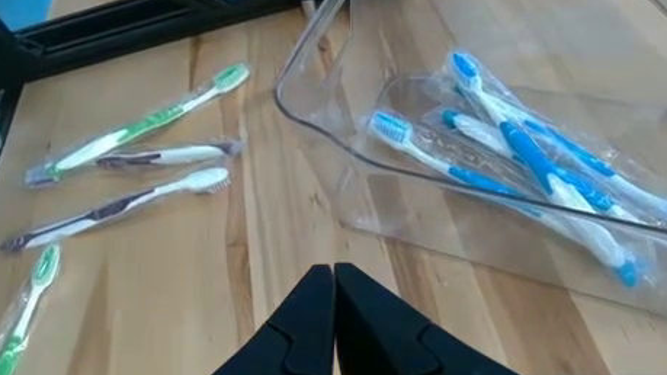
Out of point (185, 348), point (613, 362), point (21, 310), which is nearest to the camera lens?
point (613, 362)

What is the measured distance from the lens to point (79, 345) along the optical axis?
280mm

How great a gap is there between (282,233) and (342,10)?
0.786ft

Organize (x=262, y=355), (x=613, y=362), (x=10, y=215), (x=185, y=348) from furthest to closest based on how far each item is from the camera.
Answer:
(x=10, y=215)
(x=185, y=348)
(x=613, y=362)
(x=262, y=355)

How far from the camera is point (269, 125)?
0.37m

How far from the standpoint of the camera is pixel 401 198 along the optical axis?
0.31 metres

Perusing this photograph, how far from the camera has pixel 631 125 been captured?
1.040 feet

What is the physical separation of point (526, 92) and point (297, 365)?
0.33 metres

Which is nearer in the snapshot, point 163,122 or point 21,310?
point 21,310

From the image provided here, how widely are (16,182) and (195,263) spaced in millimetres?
198

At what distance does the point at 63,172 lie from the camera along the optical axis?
1.182ft

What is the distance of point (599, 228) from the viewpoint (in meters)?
0.26

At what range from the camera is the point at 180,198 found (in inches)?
13.29

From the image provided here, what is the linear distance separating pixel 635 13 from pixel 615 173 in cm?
16.4

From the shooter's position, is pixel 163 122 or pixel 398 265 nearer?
pixel 398 265

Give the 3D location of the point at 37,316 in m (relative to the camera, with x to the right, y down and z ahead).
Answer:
(-0.198, 0.086, 0.296)

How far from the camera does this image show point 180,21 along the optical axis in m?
0.45

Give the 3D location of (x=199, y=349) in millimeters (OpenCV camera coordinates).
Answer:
(-79, 95, 268)

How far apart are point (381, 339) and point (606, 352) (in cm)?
22.0

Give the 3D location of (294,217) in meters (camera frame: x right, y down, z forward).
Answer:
(-0.027, 0.020, 0.313)

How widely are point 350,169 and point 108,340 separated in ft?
0.63

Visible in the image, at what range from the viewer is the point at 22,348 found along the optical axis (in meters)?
0.28

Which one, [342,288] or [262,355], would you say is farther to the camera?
[342,288]
